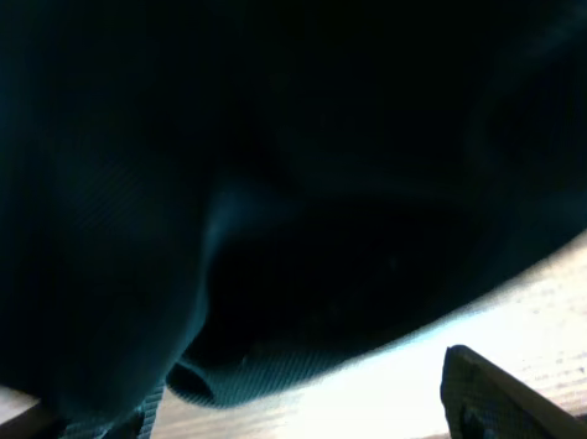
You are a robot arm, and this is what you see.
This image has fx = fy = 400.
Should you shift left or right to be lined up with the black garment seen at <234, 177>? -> left
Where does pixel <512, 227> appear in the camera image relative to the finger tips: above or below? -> above
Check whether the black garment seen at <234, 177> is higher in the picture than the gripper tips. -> yes
